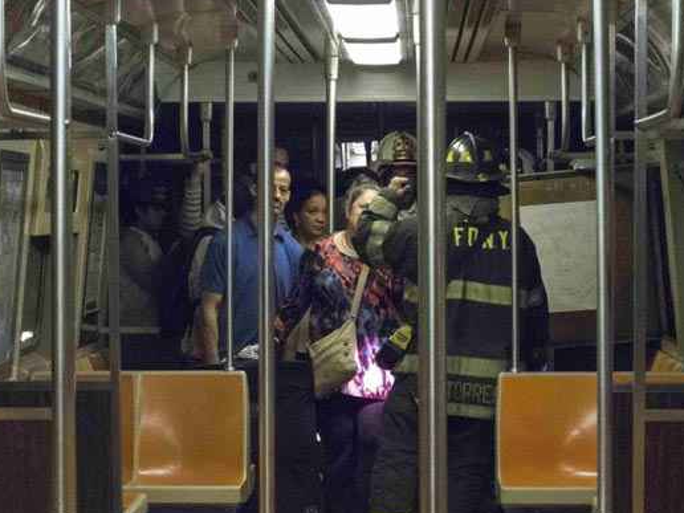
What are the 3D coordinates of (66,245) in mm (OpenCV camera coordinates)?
(-379, -15, 1662)

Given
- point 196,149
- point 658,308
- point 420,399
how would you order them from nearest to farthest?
1. point 420,399
2. point 658,308
3. point 196,149

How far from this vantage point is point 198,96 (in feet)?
19.5

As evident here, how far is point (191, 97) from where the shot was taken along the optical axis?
5.96m

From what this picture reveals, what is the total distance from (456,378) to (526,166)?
9.29 ft

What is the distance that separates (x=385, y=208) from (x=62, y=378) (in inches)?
88.6

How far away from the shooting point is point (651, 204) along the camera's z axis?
5.15m

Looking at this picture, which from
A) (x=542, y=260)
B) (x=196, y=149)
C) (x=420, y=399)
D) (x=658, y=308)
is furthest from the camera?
(x=196, y=149)

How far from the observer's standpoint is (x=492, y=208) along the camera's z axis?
383 centimetres

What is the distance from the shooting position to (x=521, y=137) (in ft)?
22.4

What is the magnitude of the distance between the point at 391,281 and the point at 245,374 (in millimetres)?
636

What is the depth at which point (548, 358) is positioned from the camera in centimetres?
496

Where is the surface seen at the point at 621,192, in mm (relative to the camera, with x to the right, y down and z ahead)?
(1343, -306, 5771)

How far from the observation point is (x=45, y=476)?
112 inches

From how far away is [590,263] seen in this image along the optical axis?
582cm

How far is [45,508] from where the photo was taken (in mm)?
2878

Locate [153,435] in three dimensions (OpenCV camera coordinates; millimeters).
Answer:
(-689, 653, 4401)

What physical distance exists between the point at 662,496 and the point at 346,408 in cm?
203

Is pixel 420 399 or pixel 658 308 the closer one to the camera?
pixel 420 399

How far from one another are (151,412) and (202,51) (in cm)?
147

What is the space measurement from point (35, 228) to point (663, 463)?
1.83m

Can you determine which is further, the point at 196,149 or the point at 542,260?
the point at 196,149

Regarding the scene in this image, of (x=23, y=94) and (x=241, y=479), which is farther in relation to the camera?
(x=241, y=479)
